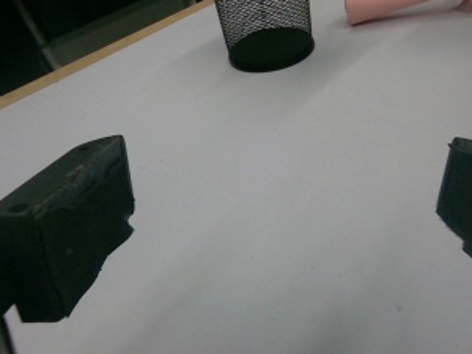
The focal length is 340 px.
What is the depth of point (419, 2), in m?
0.321
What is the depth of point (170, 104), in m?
0.291
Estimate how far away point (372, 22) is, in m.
0.341
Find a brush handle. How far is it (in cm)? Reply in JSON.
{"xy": [372, 3], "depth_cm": 32.1}
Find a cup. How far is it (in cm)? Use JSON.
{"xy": [261, 2], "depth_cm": 27.8}
